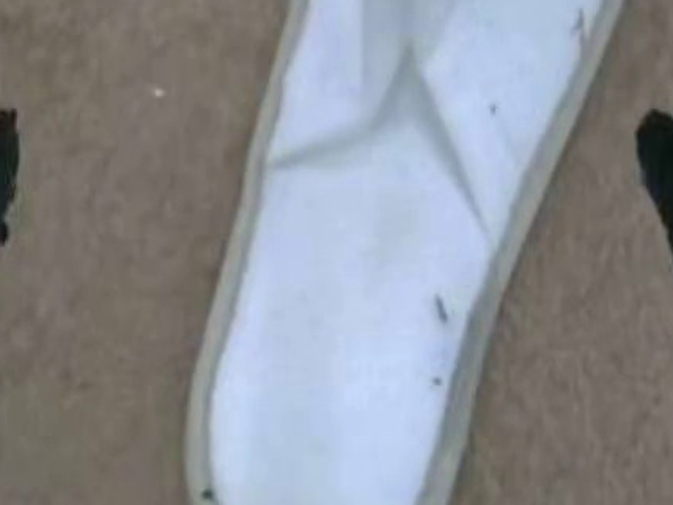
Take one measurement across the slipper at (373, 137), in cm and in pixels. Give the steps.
Real size ~ 9.7 cm
Edges: (262, 100), (542, 195)
Size in the image = sqrt((542 - 262)**2 + (195 - 100)**2) = 296 px
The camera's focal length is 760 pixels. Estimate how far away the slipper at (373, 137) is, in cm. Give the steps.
Distance = focal length * real size / size in the image = 760 * 9.7 / 296 = 24.9 cm
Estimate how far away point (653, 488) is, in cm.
23.3
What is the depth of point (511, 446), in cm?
24.0
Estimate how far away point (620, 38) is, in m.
0.267
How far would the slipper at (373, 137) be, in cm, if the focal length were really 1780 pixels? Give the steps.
Distance = focal length * real size / size in the image = 1780 * 9.7 / 296 = 58.3 cm
